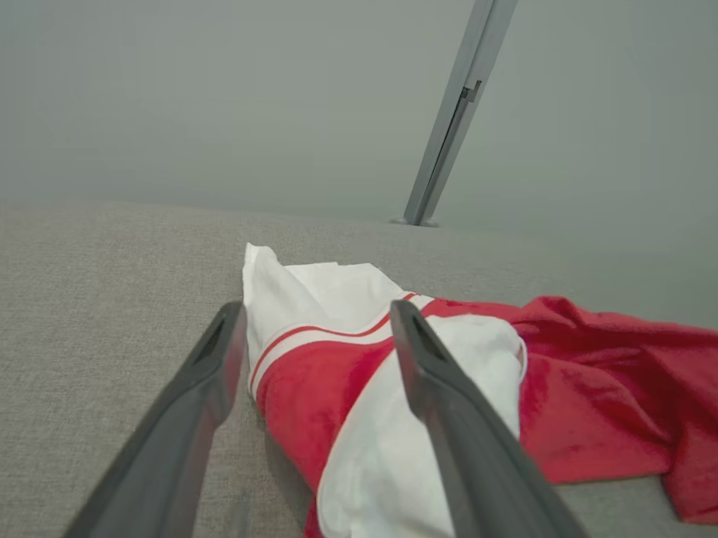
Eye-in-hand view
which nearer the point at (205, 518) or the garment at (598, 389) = The point at (205, 518)
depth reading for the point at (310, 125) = 629 millimeters
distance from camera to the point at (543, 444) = 194 millimeters
